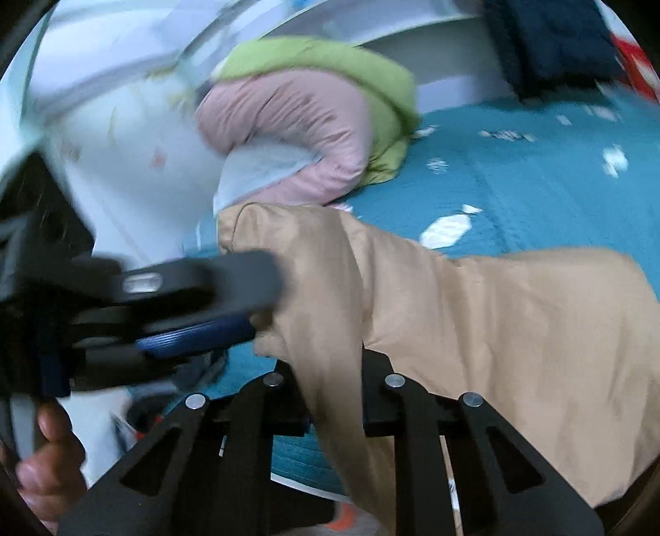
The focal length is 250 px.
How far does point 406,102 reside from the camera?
56.8 cm

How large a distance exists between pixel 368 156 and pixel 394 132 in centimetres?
12.1

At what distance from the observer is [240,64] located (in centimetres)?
46.4

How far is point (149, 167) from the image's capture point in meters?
0.79

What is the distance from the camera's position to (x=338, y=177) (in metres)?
0.57

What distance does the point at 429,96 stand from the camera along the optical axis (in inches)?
32.72

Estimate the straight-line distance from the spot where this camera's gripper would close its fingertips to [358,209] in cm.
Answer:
52.3

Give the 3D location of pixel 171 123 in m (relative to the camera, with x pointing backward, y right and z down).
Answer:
(-0.872, -0.717, -0.665)

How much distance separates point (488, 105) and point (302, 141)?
0.83 meters

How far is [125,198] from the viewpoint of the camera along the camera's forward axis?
70.3 cm

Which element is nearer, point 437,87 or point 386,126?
point 386,126

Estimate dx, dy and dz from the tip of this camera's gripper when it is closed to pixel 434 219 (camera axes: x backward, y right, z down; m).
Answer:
(-0.352, 0.205, -0.139)

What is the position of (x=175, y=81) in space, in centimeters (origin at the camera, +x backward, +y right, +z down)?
(-86.7, -77.6, -95.0)

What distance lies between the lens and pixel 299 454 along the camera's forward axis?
0.957 ft

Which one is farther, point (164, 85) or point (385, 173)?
point (164, 85)

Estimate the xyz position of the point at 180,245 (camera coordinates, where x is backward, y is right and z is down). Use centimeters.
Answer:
(-90.2, -59.0, -10.2)

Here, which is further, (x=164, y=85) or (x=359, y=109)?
(x=164, y=85)

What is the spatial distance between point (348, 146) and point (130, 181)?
818 millimetres

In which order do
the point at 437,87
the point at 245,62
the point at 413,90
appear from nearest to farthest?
the point at 245,62 < the point at 413,90 < the point at 437,87

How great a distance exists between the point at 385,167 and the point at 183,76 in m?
1.20

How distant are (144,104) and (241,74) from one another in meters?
0.71

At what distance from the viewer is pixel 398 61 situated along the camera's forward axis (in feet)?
2.46

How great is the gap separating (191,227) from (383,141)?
0.81 metres

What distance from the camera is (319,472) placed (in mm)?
260

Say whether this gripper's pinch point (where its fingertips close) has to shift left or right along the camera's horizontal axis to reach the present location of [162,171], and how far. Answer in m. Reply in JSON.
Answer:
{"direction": "left", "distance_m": 0.688}

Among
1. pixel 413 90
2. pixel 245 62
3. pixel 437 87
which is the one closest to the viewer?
pixel 245 62
